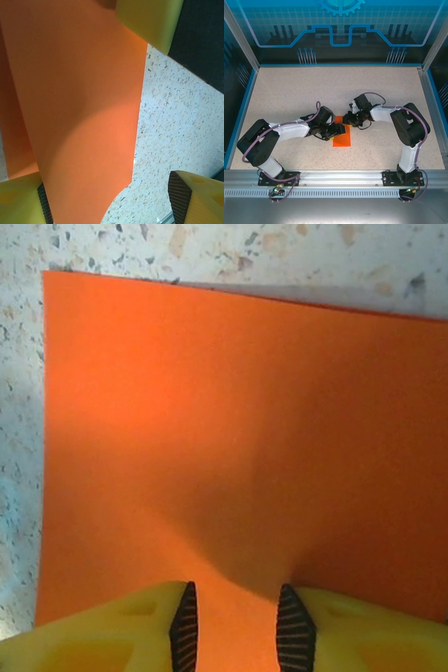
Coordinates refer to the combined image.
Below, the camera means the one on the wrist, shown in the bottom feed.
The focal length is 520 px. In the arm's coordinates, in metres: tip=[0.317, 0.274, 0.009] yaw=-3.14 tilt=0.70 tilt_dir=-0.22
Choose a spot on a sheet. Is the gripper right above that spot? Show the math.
Sheet: at (259, 421)
Spot straight below the gripper: (260, 593)
Offset right in the picture ≈ 0.000 m
Offset up in the picture ≈ 0.034 m
Picture right, in the arm's axes = (cos(yaw), sin(yaw)) = (cos(-3.14), sin(-3.14)) = (-1.000, -0.002)
Picture up, in the arm's axes = (-sin(yaw), cos(yaw)) = (0.002, -1.000)
Move = offset right × picture right + offset up × picture up = 0.000 × (-1.000, -0.002) + 0.034 × (0.002, -1.000) = (0.000, -0.034) m
Goal = tip + move = (0.317, 0.274) + (0.000, -0.034) = (0.317, 0.240) m
Distance to move = √(0.000² + (-0.034)²) = 0.034 m
Lined up (within 0.02 m)? 0.034 ≥ 0.02, so no
